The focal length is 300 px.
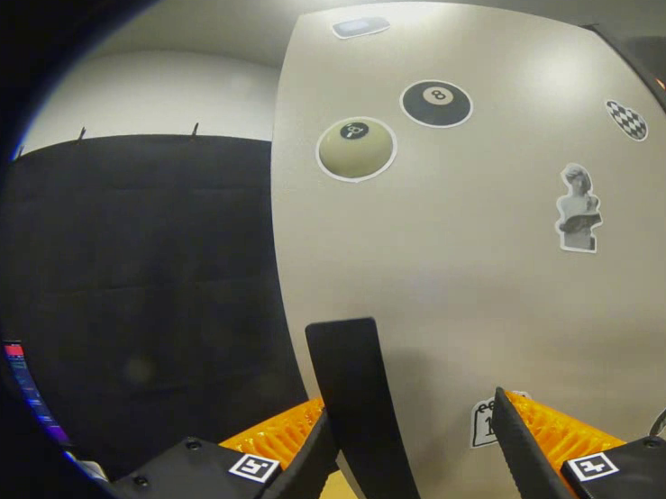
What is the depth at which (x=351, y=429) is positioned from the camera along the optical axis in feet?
0.369

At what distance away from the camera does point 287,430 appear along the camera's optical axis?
0.329 ft

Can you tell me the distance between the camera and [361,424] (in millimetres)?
112

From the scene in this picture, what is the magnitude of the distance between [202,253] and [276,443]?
881mm

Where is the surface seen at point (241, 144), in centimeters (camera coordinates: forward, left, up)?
(107.0, 38.9, 46.9)

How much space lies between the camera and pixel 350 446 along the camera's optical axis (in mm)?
111

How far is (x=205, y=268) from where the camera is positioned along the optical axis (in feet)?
2.841

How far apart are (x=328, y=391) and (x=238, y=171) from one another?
41.80 inches

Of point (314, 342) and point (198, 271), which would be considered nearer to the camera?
point (314, 342)

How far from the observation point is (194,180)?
0.931 meters

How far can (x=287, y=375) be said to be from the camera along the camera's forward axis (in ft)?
2.842

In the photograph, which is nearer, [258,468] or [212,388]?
[258,468]

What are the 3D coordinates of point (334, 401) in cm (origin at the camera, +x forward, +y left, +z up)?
(11.6, 0.4, -7.6)

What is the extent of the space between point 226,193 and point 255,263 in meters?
0.303

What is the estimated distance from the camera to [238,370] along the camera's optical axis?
801 millimetres

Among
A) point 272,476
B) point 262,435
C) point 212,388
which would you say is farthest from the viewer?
point 212,388

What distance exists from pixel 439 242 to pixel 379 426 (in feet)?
0.370
